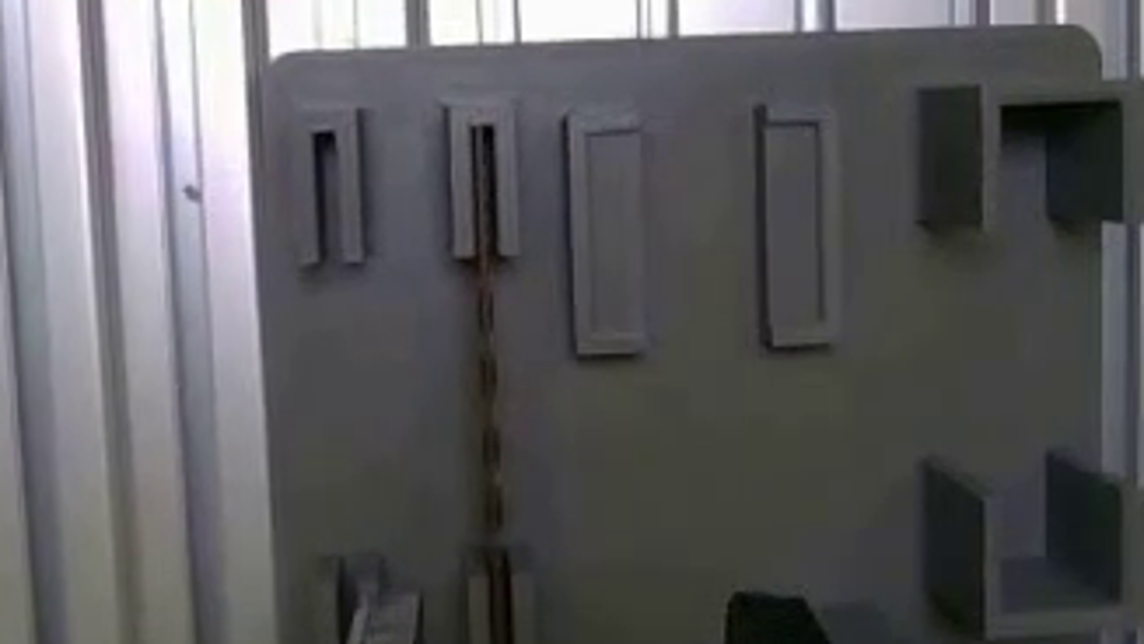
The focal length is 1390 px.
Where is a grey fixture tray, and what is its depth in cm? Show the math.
Pixel: (802, 264)
Edges: (275, 478), (1097, 446)
Span in the image = sqrt((1097 - 275)**2 + (478 - 446)**2) = 823 px
True span ~ 20.6 cm
Depth = focal length * true span / span in the image = 1390 * 20.6 / 823 = 34.8 cm
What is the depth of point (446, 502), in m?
0.34
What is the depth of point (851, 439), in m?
0.34
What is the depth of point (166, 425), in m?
0.34
